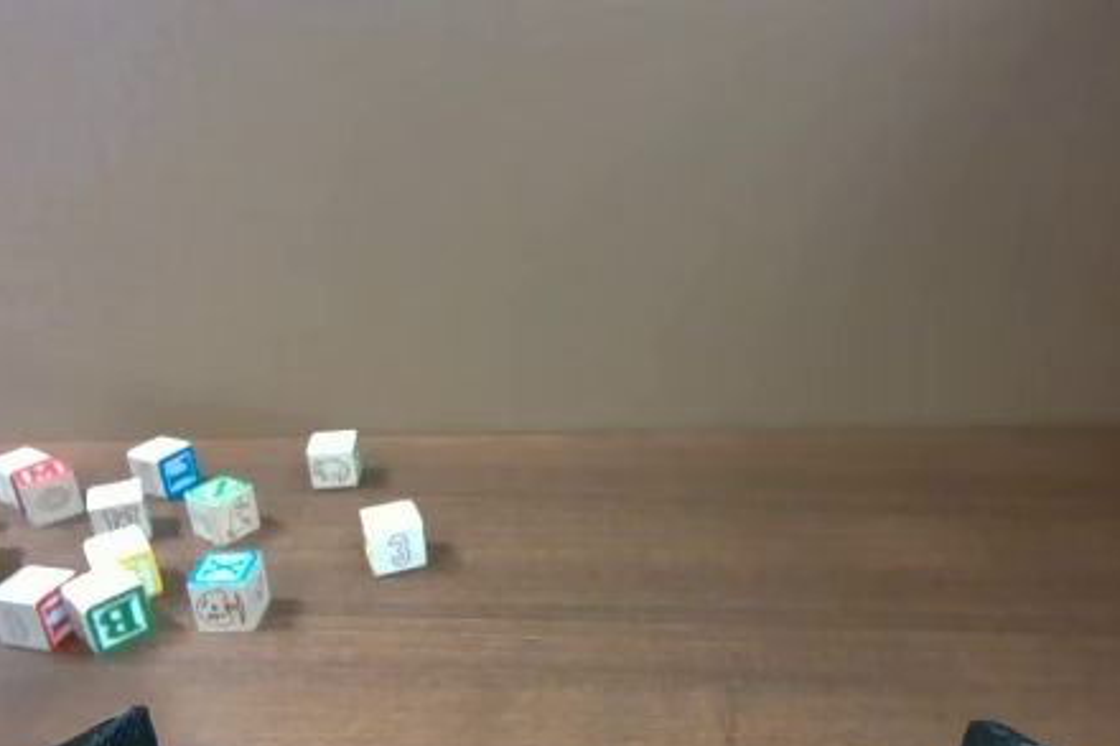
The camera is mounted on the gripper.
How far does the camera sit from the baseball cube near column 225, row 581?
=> That's 0.409 m.
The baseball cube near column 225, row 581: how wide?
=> 0.038 m wide.
